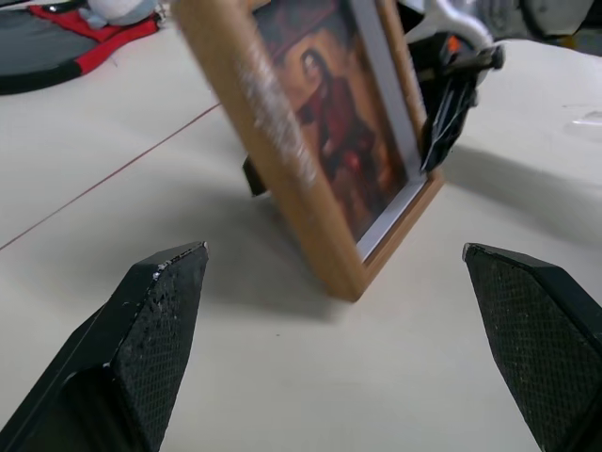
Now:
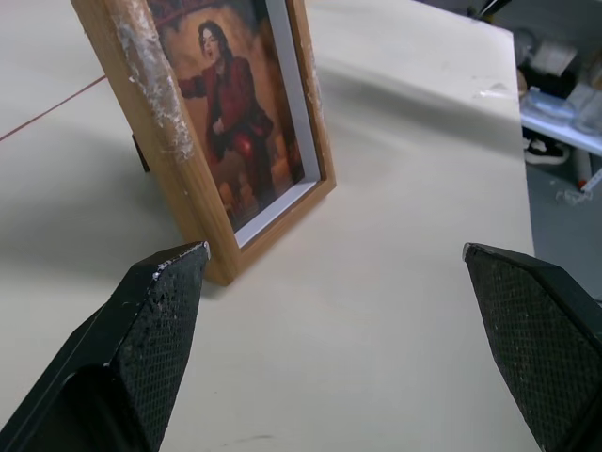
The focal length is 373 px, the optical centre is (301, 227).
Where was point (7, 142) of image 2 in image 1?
[126, 175]
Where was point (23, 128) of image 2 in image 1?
[138, 163]
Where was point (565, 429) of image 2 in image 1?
on the gripper
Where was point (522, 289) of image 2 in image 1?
on the gripper
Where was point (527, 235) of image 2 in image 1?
out of view
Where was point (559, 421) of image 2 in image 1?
on the gripper
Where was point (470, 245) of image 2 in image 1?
on the gripper
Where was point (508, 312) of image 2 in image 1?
on the gripper
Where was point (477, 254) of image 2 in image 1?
on the gripper
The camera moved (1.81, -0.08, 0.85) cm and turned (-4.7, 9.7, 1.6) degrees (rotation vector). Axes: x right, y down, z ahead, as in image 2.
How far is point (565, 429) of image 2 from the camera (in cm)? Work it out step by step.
Match in image 1: it moves with the camera, so can't triangulate
Depth by eye ≈ 6.3 cm
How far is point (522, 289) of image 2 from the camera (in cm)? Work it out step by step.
Match in image 1: it moves with the camera, so can't triangulate
Depth by eye ≈ 7.6 cm
